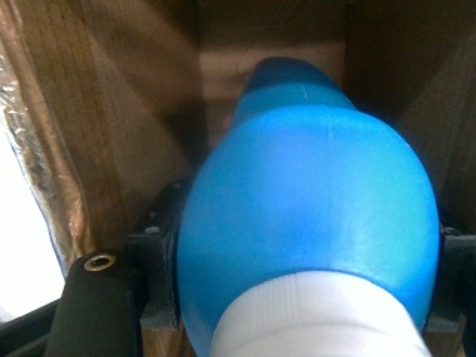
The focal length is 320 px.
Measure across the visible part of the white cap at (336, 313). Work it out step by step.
True size ≈ 3.2 cm
Edges: (223, 313), (406, 313)
Size in the image = 406 − 223 = 183 px
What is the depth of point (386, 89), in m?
0.14
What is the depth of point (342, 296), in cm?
5.3
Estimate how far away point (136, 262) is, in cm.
7.0
